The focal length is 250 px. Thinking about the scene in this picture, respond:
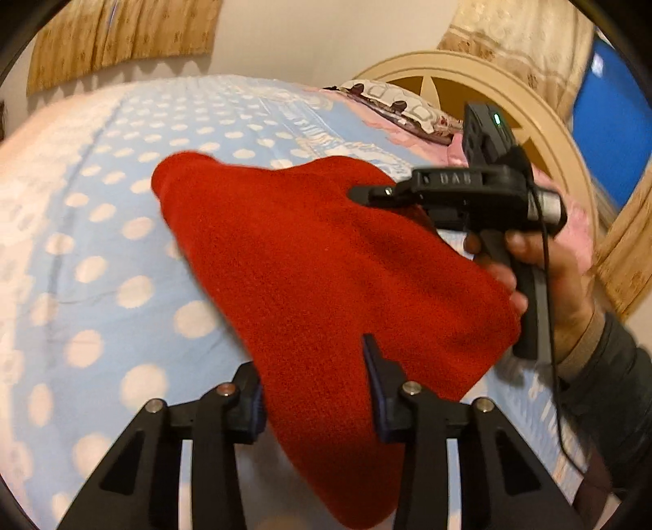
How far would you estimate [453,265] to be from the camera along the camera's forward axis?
141 millimetres

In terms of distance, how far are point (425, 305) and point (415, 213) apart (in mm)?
83

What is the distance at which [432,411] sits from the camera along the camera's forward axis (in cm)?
6.3

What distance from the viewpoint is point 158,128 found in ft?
1.024

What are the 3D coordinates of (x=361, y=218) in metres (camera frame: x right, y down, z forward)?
(0.029, -0.040, 0.164)

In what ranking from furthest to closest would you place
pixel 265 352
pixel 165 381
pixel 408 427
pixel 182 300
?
1. pixel 182 300
2. pixel 165 381
3. pixel 265 352
4. pixel 408 427

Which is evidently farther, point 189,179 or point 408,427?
point 189,179

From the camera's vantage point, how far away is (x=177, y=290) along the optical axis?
16.3 centimetres

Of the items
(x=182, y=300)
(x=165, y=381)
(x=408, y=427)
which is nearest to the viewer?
(x=408, y=427)

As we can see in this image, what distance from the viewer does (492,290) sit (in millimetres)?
129

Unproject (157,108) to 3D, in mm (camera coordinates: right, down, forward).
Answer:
(-362, -380, 372)

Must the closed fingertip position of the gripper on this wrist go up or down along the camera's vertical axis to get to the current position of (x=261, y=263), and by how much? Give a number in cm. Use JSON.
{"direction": "up", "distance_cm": 4.2}

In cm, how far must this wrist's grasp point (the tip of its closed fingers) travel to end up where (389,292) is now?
4.8

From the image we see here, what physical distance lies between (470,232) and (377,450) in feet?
0.586

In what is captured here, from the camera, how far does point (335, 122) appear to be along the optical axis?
55.7cm

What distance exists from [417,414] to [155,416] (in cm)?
8.4

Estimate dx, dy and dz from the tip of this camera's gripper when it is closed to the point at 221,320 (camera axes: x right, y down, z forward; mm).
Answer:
(-67, -6, 30)

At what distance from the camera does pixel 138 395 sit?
109 millimetres

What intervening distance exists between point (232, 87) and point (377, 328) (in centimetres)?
90.7

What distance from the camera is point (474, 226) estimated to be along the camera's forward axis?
0.569ft

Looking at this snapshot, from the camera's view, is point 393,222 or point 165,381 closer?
point 165,381

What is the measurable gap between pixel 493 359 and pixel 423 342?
5.9 centimetres

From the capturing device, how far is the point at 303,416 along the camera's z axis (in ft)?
0.273

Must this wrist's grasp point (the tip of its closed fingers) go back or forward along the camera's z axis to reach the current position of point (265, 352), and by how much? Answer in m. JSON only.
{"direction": "back", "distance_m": 0.033}

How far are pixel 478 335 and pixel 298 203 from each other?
0.150m

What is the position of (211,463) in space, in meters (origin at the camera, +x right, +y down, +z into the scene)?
(-0.027, 0.047, 0.046)

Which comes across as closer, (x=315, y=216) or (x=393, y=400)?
(x=393, y=400)
